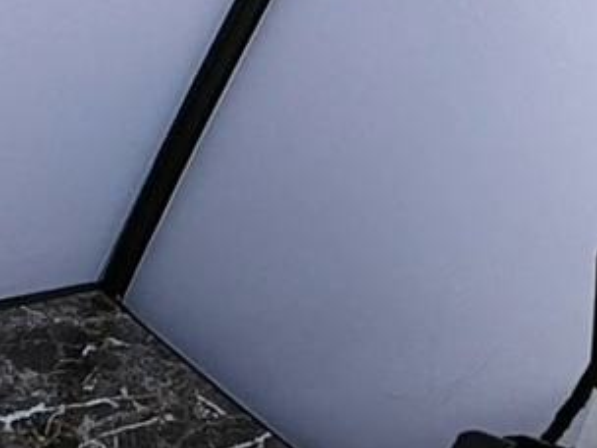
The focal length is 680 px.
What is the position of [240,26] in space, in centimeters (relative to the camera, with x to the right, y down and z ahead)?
(-7.2, -25.0, 82.7)

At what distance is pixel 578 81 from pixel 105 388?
0.60 meters

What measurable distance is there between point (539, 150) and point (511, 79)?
0.270 feet

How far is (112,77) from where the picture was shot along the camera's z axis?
2.367ft

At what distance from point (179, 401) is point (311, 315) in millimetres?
192

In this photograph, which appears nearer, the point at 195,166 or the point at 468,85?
the point at 468,85

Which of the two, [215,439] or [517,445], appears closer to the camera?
[517,445]

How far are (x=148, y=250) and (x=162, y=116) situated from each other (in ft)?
0.64

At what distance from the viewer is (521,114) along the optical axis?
2.287ft

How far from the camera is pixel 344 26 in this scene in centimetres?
78.4

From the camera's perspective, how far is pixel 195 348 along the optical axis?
88.9cm

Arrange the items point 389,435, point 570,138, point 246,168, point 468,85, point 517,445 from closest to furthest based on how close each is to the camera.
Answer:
point 517,445, point 570,138, point 468,85, point 389,435, point 246,168

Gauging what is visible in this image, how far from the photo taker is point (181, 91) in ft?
2.76

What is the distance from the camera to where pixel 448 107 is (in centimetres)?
73.3

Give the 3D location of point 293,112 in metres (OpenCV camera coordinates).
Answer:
(-0.006, -0.135, 0.817)

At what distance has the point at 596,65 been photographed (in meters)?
0.66

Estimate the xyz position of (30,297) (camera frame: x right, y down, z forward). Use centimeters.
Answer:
(-31.8, 8.3, 75.4)

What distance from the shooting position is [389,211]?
76.7 centimetres

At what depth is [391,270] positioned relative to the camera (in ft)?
2.52

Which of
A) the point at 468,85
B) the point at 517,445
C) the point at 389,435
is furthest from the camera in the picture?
the point at 389,435

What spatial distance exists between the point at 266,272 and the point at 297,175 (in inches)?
4.97

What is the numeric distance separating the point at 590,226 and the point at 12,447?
60.7 cm

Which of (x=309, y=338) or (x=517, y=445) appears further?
(x=309, y=338)
